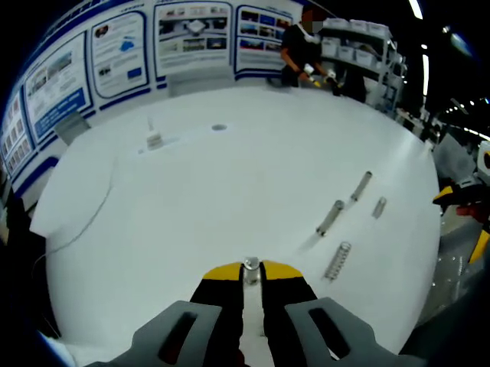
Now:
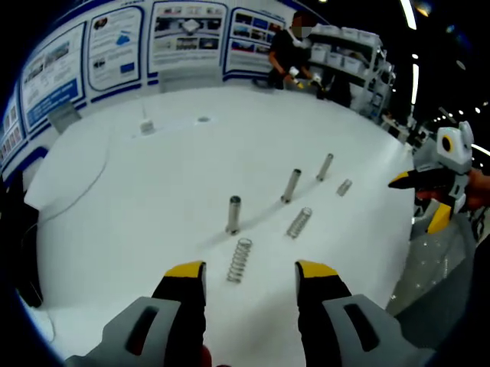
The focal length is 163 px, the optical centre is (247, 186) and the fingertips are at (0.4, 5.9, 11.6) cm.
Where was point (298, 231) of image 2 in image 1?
[337, 271]
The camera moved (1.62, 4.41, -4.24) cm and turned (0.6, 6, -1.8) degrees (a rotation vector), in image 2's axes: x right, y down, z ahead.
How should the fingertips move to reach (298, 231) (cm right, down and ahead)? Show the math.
Match in image 1: (337, 271)
Lens distortion: too large to triangulate
Estimated depth ≈ 20.1 cm
Right of the camera ≈ 6.8 cm
Down from the camera ≈ 5.8 cm
Offset = (right, down, depth) − fingertips = (6.8, 5.8, 20.1) − (0.4, 5.9, 11.6) = (6.4, -0.1, 8.5) cm
Between the fingers? no
